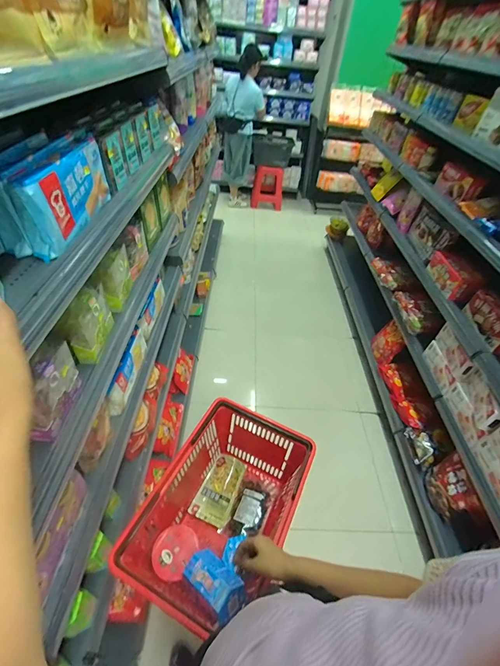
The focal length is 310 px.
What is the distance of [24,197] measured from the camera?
16.62 inches

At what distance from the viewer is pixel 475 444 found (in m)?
1.059

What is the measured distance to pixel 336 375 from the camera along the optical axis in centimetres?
200.7

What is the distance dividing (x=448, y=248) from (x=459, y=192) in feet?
0.838

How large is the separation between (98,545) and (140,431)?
314mm

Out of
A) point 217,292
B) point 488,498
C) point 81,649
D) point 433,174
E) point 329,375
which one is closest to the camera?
point 81,649

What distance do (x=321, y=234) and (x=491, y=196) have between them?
152.9 cm

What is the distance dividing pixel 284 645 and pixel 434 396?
1.227m

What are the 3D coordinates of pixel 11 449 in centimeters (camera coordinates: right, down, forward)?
(-21.4, 10.5, 27.9)

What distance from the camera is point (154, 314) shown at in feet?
3.420

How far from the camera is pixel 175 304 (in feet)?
4.732

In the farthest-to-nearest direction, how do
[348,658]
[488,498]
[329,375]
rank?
[329,375]
[488,498]
[348,658]

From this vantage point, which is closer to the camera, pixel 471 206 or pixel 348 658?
pixel 348 658

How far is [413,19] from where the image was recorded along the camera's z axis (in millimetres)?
1630

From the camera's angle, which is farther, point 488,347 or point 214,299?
point 214,299

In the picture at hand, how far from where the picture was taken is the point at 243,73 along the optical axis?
7.470ft

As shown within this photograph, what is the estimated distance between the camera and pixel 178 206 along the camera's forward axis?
129.3 cm

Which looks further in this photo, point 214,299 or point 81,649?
point 214,299

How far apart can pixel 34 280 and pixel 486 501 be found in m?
1.370

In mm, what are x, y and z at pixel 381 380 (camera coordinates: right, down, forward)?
(685, 248, 1616)

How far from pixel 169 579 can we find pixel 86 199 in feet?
2.736

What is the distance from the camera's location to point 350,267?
2.224m

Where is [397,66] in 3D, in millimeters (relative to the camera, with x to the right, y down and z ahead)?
(978, -1774, 2065)
